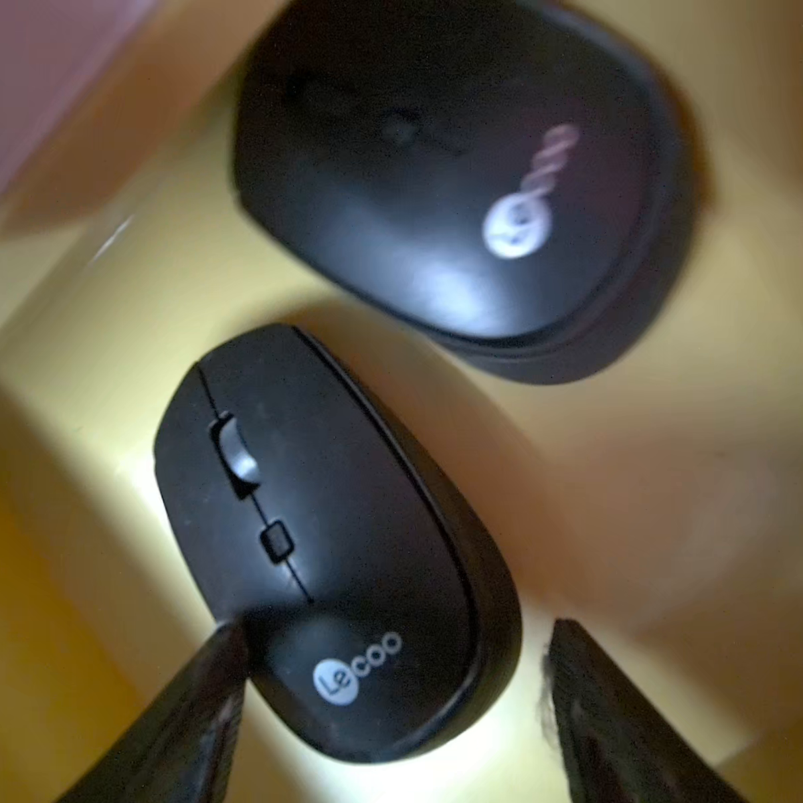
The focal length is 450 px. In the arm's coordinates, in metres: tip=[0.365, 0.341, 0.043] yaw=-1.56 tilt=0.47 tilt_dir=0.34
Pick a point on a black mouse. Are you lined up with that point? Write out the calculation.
Black mouse: pixel (340, 550)
Where the gripper would land: (405, 651)
Offset right in the picture ≈ -0.013 m
Offset up in the picture ≈ 0.022 m
Picture right, in the arm's axes = (cos(yaw), sin(yaw)) = (cos(-1.56), sin(-1.56)) = (0.011, -1.000)
Picture up, in the arm's axes = (-sin(yaw), cos(yaw)) = (1.000, 0.011)
Move = offset right × picture right + offset up × picture up = -0.013 × (0.011, -1.000) + 0.022 × (1.000, 0.011) = (0.022, 0.013) m
Target = tip + move = (0.365, 0.341) + (0.022, 0.013) = (0.387, 0.354) m
Distance to move = √(0.022² + 0.013²) = 0.026 m
Lined up (within 0.02 m)? 0.026 ≥ 0.02, so no
